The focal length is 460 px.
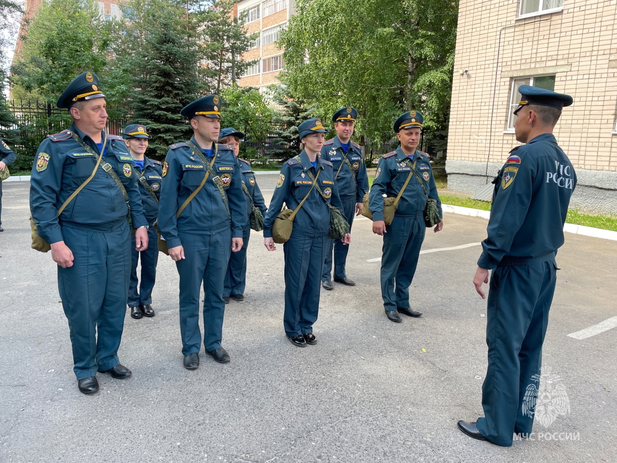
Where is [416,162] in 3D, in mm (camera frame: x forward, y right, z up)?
(5203, 1230, 783)

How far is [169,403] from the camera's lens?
3.39 m

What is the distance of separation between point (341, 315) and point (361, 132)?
1486cm

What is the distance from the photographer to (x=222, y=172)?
13.2 feet

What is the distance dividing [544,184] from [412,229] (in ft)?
7.97

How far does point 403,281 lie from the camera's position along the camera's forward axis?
5.27 metres

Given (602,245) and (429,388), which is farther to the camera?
(602,245)

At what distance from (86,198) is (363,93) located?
1720cm

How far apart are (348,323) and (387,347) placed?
666mm

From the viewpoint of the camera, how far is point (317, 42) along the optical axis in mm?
19656

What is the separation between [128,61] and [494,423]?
21.8 m

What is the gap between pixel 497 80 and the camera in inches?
527

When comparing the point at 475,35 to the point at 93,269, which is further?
the point at 475,35

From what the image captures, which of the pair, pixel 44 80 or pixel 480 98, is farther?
pixel 44 80

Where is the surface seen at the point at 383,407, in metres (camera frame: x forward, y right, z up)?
(3.39, 0.56, -1.31)

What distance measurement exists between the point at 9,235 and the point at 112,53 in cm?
3636

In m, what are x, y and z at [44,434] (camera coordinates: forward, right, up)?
(2.99, -1.73, -1.33)

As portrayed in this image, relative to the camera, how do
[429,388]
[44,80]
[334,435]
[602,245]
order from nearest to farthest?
[334,435], [429,388], [602,245], [44,80]

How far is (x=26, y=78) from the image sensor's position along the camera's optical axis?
19.0 meters

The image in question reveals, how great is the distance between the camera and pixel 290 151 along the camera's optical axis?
23.5 m

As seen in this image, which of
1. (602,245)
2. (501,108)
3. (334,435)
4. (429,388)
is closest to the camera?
(334,435)

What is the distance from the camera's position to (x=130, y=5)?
38.3 metres

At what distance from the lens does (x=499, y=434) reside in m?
2.93
